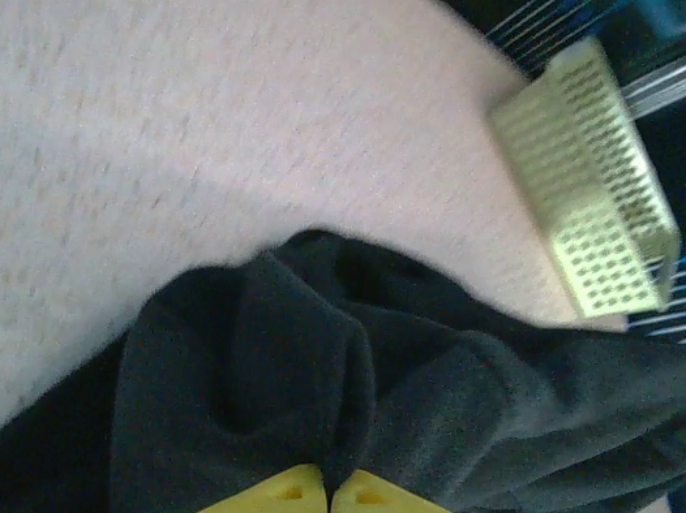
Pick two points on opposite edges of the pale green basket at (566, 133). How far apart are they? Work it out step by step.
True size ≈ 27.5 cm
Edges: (542, 76), (646, 310)
Apparent size = √((646 − 542)² + (310 − 76)²) = 256 px
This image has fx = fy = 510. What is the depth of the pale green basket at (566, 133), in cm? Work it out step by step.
Depth = focal length × true size / apparent size = 510 × 27.5 / 256 = 54.8 cm
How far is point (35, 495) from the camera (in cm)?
19.1
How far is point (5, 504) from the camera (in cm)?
18.5
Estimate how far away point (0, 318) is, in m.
0.203
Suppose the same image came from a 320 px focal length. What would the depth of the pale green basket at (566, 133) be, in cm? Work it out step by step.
Depth = focal length × true size / apparent size = 320 × 27.5 / 256 = 34.4 cm
